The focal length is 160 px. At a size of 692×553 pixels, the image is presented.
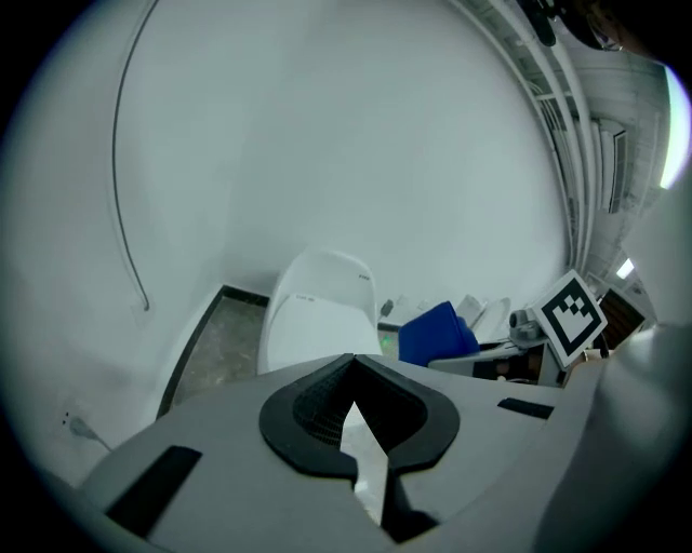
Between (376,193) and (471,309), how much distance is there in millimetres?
1065

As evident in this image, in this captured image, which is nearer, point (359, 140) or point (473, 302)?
point (359, 140)

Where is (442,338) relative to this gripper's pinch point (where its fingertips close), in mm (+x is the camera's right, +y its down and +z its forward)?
(105, 22, 62)

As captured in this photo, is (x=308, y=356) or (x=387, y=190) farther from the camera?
(x=387, y=190)

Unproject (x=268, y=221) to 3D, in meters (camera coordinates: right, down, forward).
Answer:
(-0.442, -0.297, 0.828)

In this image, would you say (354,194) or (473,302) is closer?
(354,194)

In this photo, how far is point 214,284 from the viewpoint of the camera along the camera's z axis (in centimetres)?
83.2

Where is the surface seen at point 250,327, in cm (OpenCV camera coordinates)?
(-59.6, 31.9, 88.0)

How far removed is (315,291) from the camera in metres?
0.67

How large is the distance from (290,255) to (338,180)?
512mm

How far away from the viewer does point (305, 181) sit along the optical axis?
2.534 feet

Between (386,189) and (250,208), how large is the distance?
773 millimetres

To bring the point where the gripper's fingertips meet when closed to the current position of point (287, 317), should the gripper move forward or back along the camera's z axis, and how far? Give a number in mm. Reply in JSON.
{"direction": "forward", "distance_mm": 408}

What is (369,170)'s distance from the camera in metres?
0.80

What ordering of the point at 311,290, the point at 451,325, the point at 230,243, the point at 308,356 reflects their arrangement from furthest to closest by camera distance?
1. the point at 230,243
2. the point at 311,290
3. the point at 308,356
4. the point at 451,325

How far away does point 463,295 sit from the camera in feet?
4.88

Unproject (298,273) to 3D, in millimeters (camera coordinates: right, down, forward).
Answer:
(-191, -6, 613)

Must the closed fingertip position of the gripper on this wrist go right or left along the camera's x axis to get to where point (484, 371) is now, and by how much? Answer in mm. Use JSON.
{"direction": "right", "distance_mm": 128}

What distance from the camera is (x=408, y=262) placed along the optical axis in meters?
1.17

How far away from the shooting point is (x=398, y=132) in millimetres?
716

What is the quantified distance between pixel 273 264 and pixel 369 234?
623 mm

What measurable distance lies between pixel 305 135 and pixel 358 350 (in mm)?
1007

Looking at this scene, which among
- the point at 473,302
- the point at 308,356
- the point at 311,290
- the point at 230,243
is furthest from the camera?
the point at 473,302

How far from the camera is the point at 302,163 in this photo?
2.373 feet

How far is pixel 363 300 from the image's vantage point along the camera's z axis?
0.72 meters

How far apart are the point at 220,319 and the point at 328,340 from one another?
0.76m

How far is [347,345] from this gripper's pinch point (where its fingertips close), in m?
0.47
